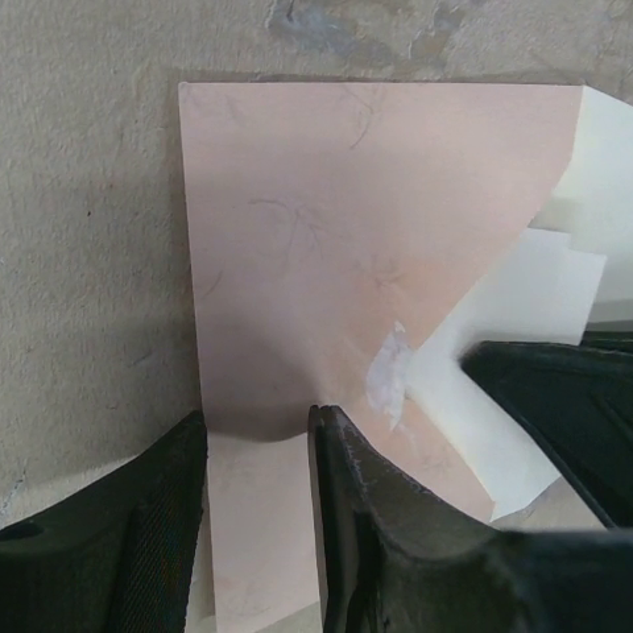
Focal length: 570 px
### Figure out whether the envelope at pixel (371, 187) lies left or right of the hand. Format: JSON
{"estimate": "right"}

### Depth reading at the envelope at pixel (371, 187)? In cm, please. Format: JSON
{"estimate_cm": 14.6}

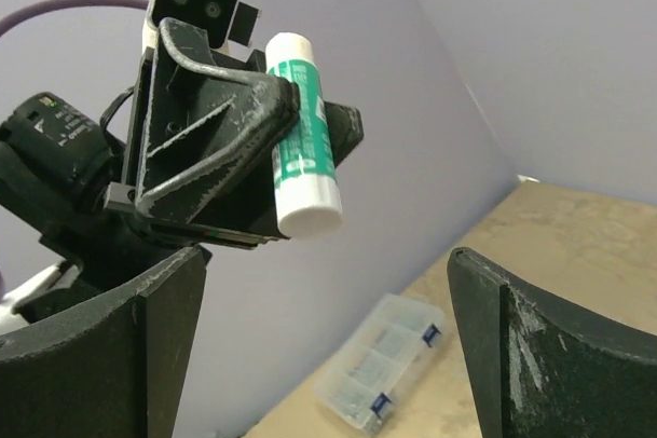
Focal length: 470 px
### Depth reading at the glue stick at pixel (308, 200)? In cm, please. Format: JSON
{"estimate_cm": 13.5}

